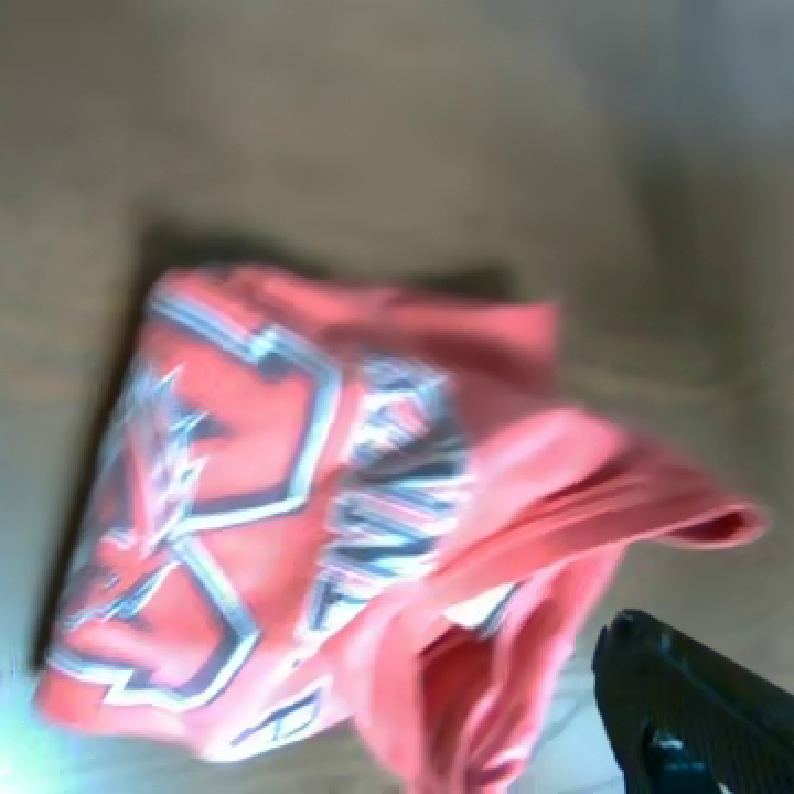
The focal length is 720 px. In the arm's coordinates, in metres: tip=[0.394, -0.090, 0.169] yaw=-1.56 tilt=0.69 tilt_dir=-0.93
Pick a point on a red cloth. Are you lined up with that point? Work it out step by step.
Red cloth: at (360, 475)
Where the gripper would land if lowered straight down: (5, 465)
Gap right in the image ≈ 0.103 m
Gap up in the image ≈ -0.002 m
Image right, in the arm's axes = (cos(yaw), sin(yaw)) = (cos(-1.56), sin(-1.56)) = (0.011, -1.000)
Image up, in the arm's axes = (-sin(yaw), cos(yaw)) = (1.000, 0.011)
Move = gap right × image right + gap up × image up = 0.103 × (0.011, -1.000) + (-0.002) × (1.000, 0.011) = (-0.001, -0.103) m
Goal = tip + move = (0.394, -0.090) + (-0.001, -0.103) = (0.393, -0.193) m
Distance to move = √((-0.001)² + (-0.103)²) = 0.103 m
Lined up (within 0.02 m)? 0.103 ≥ 0.02, so no
